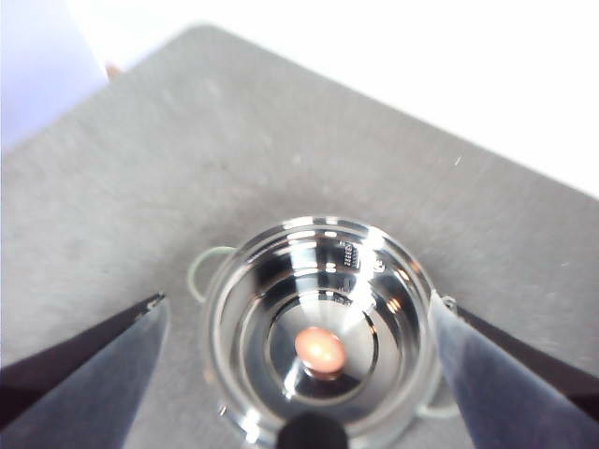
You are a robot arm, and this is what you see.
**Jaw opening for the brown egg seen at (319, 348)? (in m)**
0.063 metres.

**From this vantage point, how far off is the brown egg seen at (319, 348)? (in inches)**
18.3 inches.

